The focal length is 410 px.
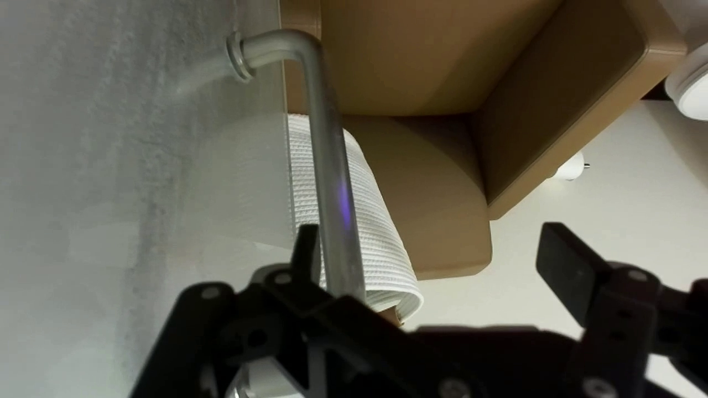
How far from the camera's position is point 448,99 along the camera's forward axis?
1.097m

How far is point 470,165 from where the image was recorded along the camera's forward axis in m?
1.151

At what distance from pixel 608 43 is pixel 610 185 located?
816 mm

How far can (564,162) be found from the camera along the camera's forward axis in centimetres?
96.1

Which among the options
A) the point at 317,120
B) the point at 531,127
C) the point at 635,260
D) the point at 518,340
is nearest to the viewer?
the point at 518,340

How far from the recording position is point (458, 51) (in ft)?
3.053

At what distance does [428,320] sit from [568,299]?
1.016 metres

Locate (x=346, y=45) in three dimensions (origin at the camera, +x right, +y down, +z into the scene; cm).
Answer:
(-2.1, -33.9, 88.7)

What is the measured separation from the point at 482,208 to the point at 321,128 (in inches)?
37.72

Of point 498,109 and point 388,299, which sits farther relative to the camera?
point 498,109

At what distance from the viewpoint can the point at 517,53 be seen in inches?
38.03

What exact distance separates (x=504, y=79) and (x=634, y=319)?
3.479 ft

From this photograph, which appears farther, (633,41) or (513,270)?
(513,270)

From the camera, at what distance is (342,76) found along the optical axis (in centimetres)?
97.3

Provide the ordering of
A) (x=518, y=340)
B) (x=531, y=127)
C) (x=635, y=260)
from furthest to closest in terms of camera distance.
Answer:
(x=635, y=260), (x=531, y=127), (x=518, y=340)

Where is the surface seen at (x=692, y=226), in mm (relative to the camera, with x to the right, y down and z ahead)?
(1154, 91, 1392)

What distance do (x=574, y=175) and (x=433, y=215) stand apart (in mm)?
628

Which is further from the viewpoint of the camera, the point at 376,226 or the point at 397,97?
the point at 397,97

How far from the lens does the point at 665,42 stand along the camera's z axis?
27.10 inches

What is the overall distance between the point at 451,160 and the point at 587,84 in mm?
408

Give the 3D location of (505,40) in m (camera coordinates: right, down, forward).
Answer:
(0.339, -0.363, 0.920)

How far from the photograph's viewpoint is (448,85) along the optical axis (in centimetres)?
103.7

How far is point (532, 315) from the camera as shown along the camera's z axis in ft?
3.802
